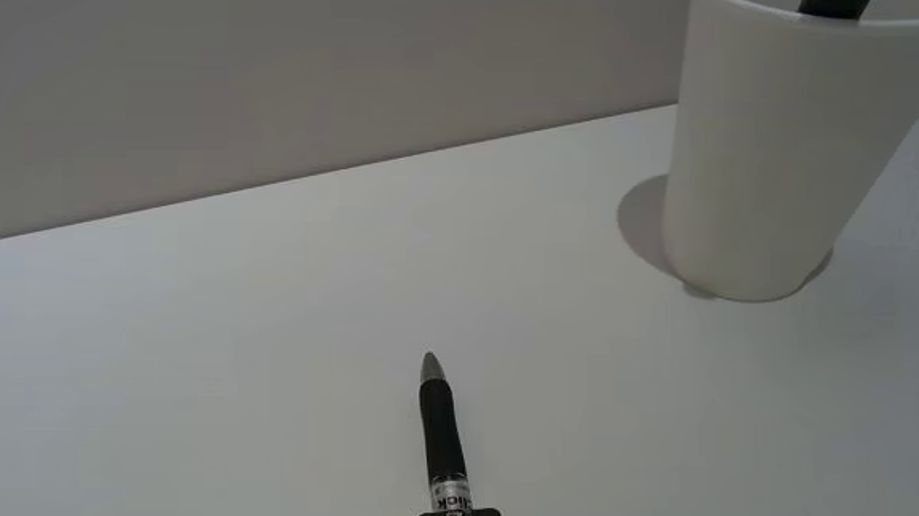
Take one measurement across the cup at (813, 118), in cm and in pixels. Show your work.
Real span ≈ 6.8 cm
Edges: (679, 79), (900, 143)
Span in pixels = √((900 - 679)² + (143 - 79)²) = 230 px
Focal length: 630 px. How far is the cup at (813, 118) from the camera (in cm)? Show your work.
Distance from the camera = focal length × real span / span in pixels = 630 × 6.8 / 230 = 18.6 cm
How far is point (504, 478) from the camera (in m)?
0.196
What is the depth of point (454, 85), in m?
0.303
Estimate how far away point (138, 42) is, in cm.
25.0
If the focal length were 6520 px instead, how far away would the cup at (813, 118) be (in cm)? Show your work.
Distance from the camera = focal length × real span / span in pixels = 6520 × 6.8 / 230 = 192.8 cm
